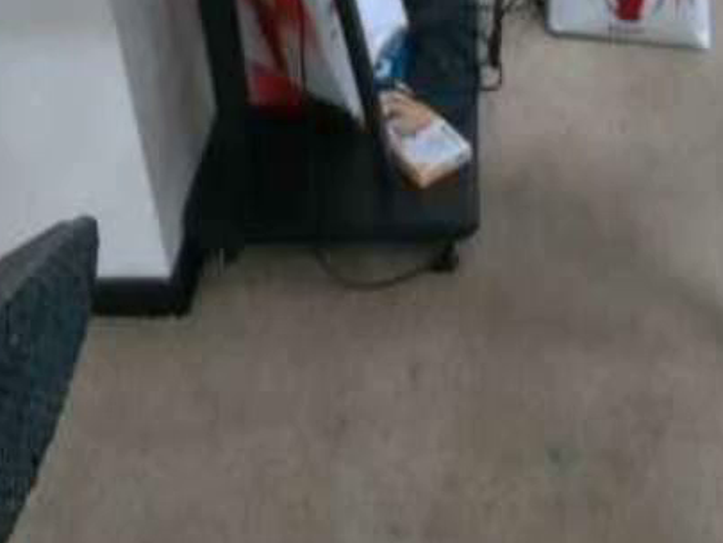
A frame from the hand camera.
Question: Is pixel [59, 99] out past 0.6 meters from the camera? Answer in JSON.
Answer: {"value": true}

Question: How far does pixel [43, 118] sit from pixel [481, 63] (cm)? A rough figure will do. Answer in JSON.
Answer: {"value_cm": 76}

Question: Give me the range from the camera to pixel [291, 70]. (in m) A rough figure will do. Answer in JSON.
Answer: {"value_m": 1.29}

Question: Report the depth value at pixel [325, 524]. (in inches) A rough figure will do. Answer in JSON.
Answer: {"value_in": 38}

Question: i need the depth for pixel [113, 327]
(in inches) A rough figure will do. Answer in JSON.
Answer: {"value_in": 47}

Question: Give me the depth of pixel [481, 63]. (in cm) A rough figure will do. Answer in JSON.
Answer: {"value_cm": 152}

